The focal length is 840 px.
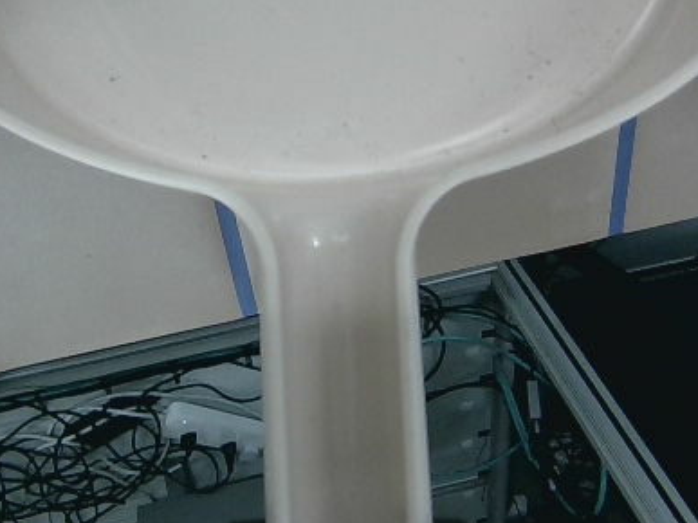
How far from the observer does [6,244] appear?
47.8 centimetres

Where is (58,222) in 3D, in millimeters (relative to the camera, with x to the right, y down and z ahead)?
(-169, -23, 478)

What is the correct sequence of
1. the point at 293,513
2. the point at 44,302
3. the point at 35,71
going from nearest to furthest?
the point at 293,513 → the point at 35,71 → the point at 44,302

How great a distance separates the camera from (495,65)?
0.218 meters

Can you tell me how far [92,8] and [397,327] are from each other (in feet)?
0.398

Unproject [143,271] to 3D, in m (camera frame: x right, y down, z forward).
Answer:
(-0.127, 0.006, 0.511)

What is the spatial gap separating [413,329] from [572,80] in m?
0.089

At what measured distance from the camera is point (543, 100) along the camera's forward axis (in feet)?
0.697

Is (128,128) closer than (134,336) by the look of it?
Yes

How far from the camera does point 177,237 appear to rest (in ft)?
1.649

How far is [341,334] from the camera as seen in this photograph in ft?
0.526

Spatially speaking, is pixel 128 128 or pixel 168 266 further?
pixel 168 266

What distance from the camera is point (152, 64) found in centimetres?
21.5

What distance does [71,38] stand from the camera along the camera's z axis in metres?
0.210

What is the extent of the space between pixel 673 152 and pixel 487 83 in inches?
14.97

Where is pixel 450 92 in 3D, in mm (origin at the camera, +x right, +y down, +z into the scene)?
(26, -43, 217)

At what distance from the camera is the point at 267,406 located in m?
0.157

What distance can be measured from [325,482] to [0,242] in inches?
15.12

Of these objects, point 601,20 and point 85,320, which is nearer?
point 601,20

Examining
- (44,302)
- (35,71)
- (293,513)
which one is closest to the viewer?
(293,513)

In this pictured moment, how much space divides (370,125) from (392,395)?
0.084 meters

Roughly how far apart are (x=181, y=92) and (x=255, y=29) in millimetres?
26

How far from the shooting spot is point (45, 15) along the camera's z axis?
0.210 meters
